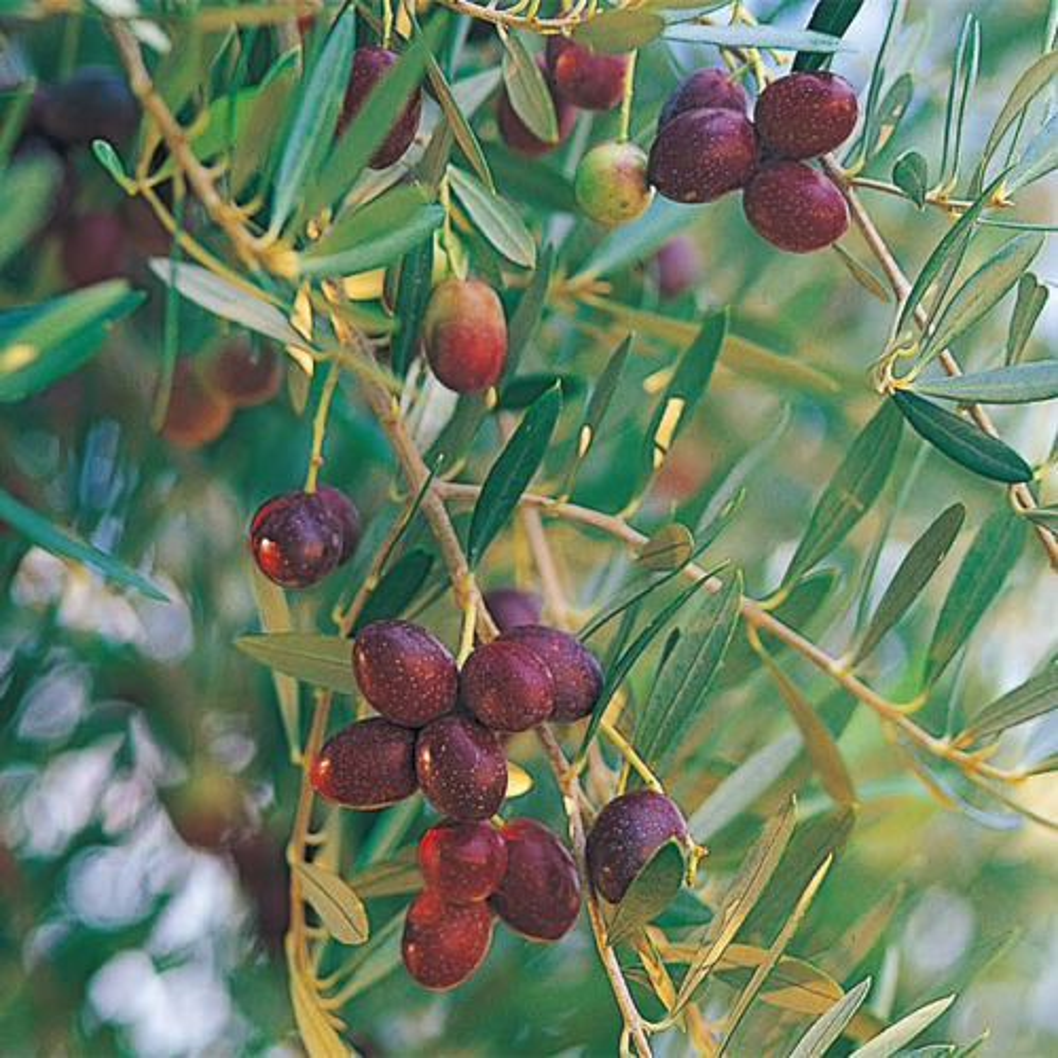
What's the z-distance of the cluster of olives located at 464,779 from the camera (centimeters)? 43.5 cm
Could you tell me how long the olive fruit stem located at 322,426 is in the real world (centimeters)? 2.5 cm
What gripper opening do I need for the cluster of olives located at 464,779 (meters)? 0.048 m
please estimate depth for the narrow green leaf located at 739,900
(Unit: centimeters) 43.1 cm
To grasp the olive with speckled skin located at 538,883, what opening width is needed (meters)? 0.015 m
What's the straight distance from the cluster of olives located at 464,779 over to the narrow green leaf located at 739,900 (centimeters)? 4.9 cm
